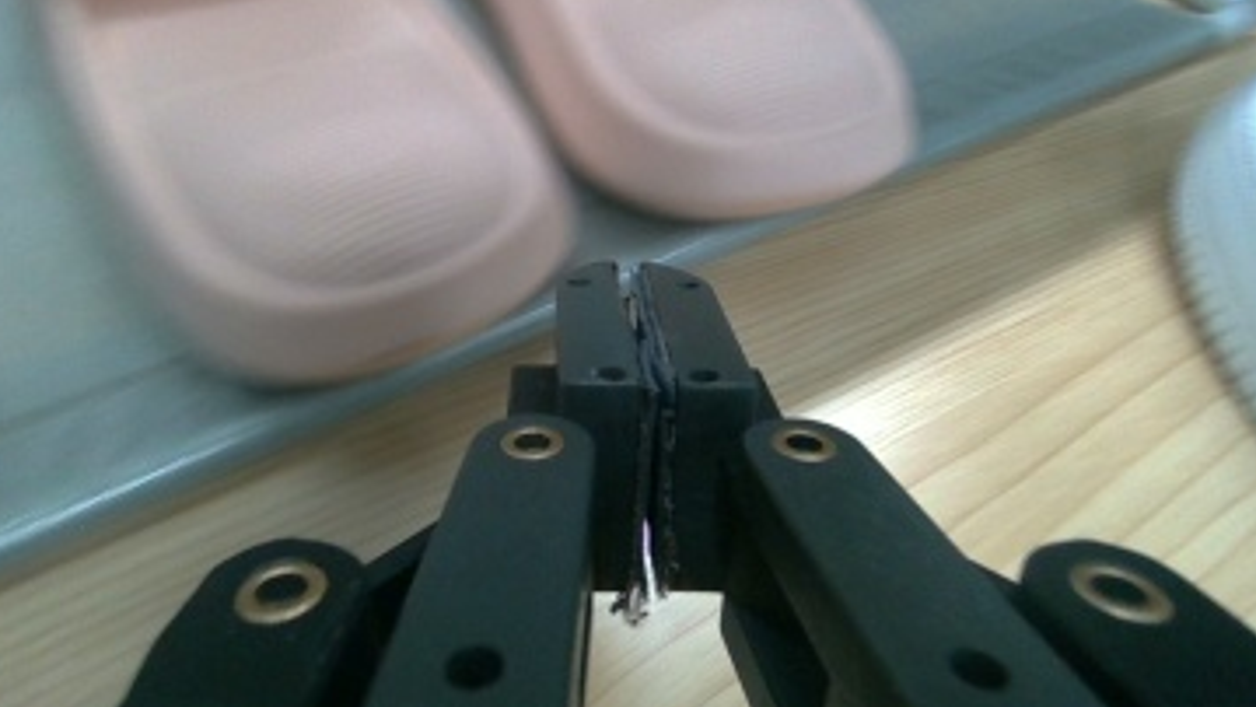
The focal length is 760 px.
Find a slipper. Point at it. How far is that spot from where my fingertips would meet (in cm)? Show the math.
Where the fingertips would meet: pixel (610, 306), depth ≈ 10.8 cm
Slipper: pixel (306, 127), depth ≈ 15.8 cm
Ahead = object depth - fingertip depth = 15.8 - 10.8 = 5.0 cm
Right of the fingertips ≈ -6.1 cm
Down from the fingertips ≈ -4.0 cm
Total distance = √(ahead² + right² + down²) = √(5.0² + (-6.1)² + (-4.0)²) = 8.8 cm
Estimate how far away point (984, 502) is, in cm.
15.8
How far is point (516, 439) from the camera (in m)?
0.075
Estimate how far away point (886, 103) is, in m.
0.182
